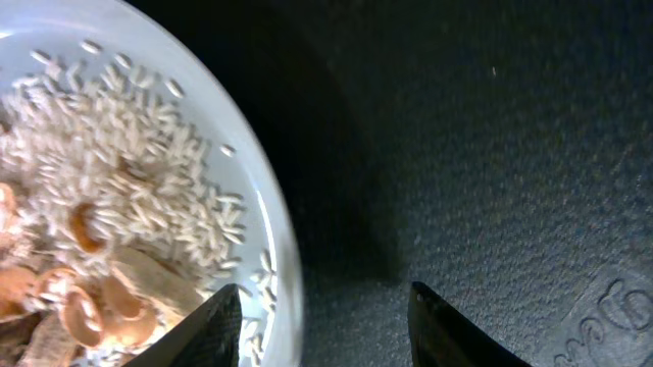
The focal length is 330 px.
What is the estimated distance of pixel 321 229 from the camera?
111 millimetres

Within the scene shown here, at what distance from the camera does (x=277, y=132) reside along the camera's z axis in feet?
0.356

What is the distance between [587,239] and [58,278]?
17.2cm

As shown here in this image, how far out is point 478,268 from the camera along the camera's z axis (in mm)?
105

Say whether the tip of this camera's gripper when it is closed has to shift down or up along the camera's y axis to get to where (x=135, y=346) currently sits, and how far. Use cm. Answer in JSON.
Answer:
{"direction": "down", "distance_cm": 2.0}

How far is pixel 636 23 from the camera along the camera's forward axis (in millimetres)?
92

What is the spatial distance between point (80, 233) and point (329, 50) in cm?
10.2

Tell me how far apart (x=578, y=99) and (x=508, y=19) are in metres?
0.031

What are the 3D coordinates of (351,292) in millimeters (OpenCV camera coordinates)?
(8, 36, 112)

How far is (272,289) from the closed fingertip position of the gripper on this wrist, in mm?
21

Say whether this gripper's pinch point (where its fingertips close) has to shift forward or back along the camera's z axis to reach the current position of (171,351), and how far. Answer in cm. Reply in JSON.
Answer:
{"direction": "back", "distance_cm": 3.6}

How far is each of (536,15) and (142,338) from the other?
157mm

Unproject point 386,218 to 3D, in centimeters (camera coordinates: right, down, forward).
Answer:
(1.9, 1.1, 10.7)

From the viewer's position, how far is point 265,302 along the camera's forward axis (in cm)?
10.9

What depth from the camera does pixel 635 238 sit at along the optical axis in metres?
0.098

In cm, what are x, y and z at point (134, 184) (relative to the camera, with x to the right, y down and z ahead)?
(-6.3, 0.0, 10.8)

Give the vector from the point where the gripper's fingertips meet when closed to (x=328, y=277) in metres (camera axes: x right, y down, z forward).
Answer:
(0.001, -0.002, 0.017)

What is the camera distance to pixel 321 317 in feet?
0.374

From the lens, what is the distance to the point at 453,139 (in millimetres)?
102

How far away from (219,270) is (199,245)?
0.42 inches

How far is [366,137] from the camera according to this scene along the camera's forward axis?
10.5 cm

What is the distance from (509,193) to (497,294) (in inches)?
1.29
